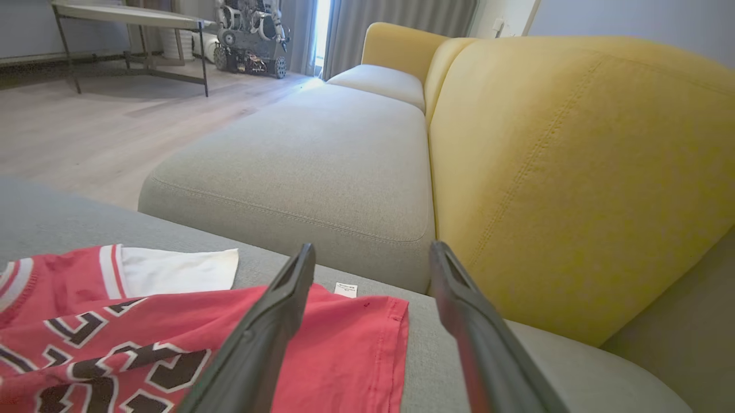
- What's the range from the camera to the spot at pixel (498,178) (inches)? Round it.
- Around 15in.
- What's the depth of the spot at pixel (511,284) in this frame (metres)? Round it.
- About 0.42m from the camera.
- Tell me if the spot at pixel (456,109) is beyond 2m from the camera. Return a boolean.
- False
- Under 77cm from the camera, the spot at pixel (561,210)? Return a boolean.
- True
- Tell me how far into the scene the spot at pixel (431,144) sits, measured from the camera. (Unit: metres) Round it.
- It's roughly 1.00m from the lens.
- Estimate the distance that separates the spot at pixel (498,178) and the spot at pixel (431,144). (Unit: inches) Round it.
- Around 26in.
